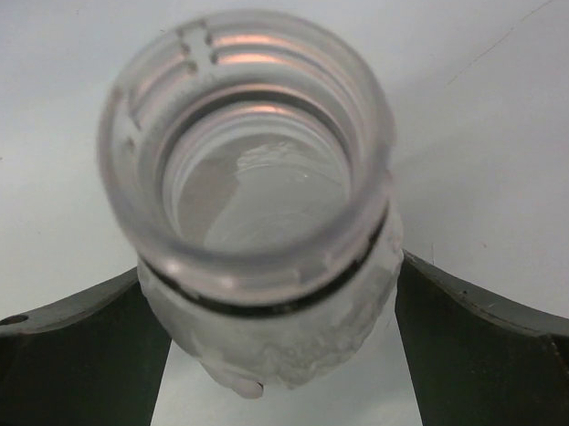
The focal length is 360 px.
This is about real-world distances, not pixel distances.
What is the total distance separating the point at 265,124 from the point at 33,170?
5.31 inches

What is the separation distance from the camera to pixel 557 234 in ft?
0.603

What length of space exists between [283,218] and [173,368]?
92mm

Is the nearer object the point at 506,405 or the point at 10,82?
the point at 506,405

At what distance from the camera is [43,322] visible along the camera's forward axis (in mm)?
74

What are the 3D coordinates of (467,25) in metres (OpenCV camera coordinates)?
(0.119, -0.123, 0.230)

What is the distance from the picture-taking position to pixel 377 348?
0.551 feet

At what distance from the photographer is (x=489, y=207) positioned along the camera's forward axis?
18.9 centimetres

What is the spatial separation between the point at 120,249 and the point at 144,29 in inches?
5.78

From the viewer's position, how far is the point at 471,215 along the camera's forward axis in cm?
18.8

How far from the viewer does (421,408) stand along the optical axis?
0.113 meters

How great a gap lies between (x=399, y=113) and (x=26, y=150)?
0.219 metres

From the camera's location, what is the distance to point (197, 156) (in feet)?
0.641

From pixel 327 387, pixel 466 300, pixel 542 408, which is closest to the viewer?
pixel 542 408

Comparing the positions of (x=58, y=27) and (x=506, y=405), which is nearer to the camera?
(x=506, y=405)

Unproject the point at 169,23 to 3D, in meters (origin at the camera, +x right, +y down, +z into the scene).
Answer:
(-0.076, -0.125, 0.234)

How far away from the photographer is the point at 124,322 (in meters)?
0.095

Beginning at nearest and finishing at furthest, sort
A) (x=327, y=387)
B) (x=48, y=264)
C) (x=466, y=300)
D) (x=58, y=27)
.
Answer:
(x=466, y=300) < (x=327, y=387) < (x=48, y=264) < (x=58, y=27)

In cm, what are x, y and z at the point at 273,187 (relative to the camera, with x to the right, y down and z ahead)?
(-0.6, -1.4, 19.9)

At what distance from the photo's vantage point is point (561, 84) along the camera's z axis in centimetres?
21.4

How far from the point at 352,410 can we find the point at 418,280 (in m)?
0.083

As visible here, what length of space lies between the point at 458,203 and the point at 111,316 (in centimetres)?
17.3
